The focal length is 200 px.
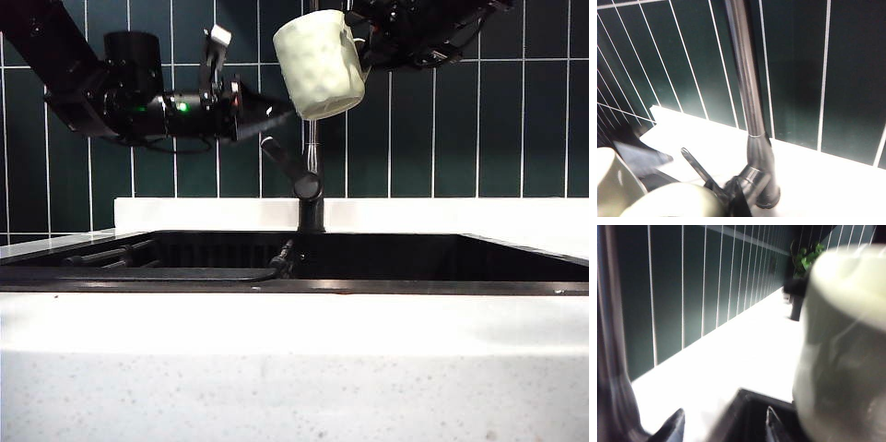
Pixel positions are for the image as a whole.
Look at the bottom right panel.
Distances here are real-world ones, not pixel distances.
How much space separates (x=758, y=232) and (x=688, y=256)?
1.447 feet

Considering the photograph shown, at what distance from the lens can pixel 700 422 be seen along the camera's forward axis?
12.70 inches

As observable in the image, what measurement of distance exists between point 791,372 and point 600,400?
0.409 meters

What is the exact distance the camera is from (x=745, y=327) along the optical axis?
30.30 inches

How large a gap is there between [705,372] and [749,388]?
0.106 m

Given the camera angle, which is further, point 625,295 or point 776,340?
point 776,340

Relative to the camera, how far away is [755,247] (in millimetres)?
729

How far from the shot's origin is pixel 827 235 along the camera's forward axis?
1.542m

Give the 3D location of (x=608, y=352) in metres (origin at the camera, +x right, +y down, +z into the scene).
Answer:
(-0.104, 0.014, 0.156)

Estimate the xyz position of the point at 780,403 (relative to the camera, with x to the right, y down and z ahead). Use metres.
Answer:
(0.066, 0.129, 0.383)

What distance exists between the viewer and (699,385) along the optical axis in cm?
41.1

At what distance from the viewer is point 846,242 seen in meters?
1.554

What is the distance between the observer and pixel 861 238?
1.529m

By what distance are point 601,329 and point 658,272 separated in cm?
18.3

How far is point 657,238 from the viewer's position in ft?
0.952

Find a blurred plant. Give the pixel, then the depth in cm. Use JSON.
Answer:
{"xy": [807, 254], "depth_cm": 159.9}

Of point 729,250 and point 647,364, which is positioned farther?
point 729,250

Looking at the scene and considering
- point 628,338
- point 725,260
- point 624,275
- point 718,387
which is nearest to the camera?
point 624,275
